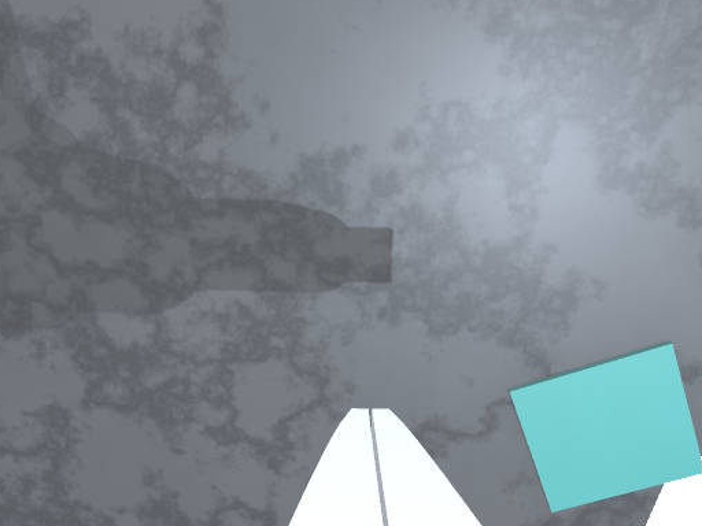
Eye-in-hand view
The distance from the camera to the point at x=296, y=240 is 25 cm.
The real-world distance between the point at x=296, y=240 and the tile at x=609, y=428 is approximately 17 cm.
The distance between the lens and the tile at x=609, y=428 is 28 cm.
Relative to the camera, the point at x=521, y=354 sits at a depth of 27 cm.
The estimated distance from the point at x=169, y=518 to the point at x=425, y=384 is 15 cm.
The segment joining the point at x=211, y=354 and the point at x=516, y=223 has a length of 15 cm.
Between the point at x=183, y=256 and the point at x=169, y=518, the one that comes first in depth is the point at x=183, y=256.
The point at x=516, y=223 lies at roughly 25 cm from the camera.
